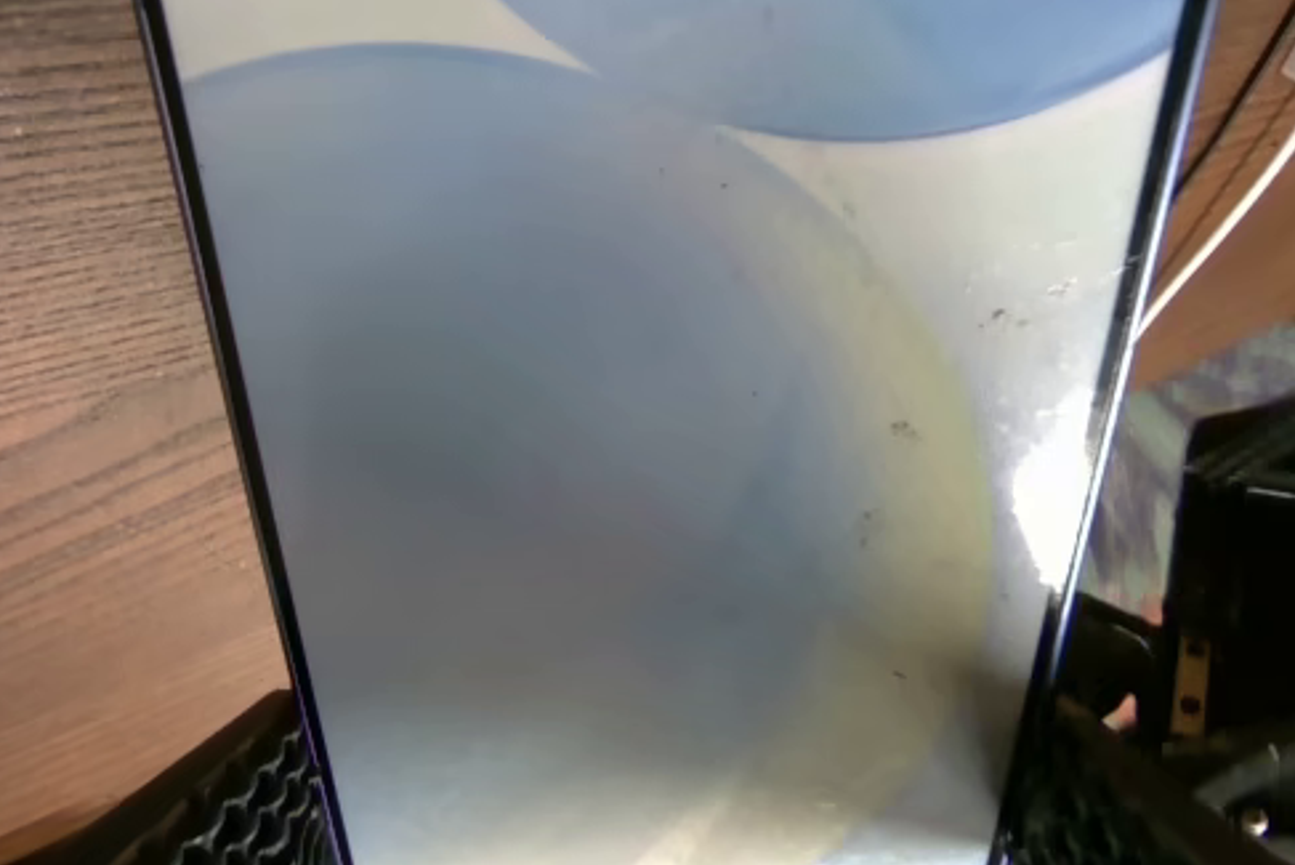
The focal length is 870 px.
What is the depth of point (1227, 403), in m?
0.868
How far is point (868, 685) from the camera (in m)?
0.084
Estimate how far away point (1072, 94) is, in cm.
6.2
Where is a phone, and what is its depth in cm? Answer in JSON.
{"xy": [674, 232], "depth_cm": 6.7}
